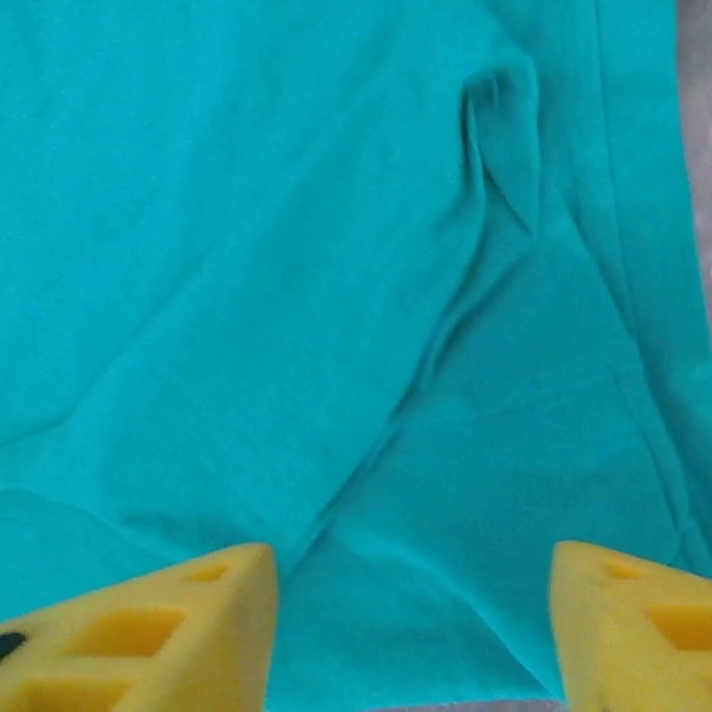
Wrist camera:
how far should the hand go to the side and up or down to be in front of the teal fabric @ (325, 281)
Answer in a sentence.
In its own frame, the gripper should go toward the teal fabric by 2.4 centimeters to the left and 2.1 centimeters up.

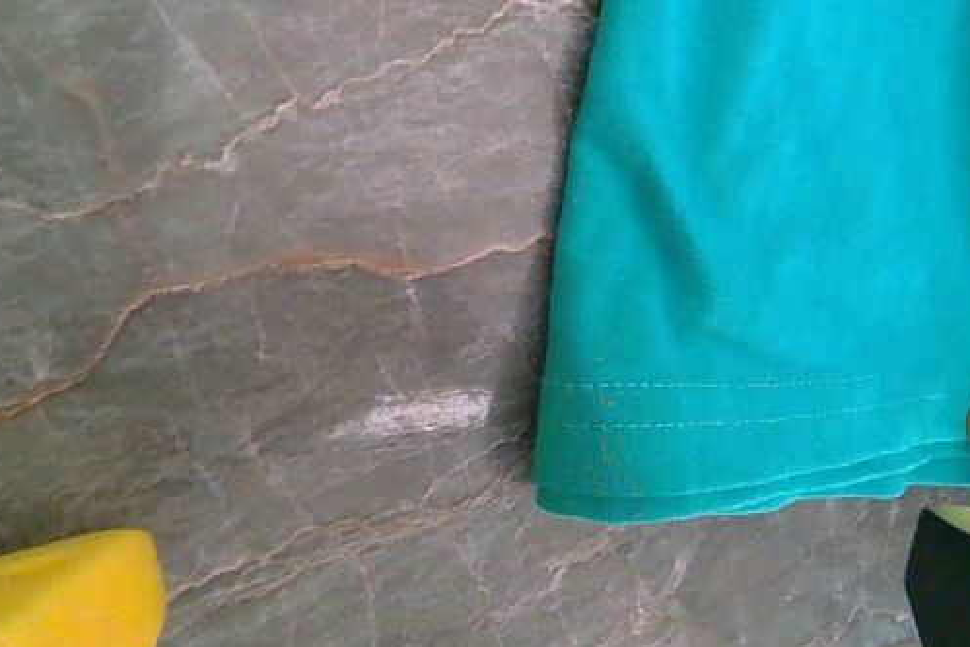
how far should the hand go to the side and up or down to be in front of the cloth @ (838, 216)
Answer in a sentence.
In its own frame, the gripper should go toward the cloth by 6.3 centimeters to the right and 1.3 centimeters up.

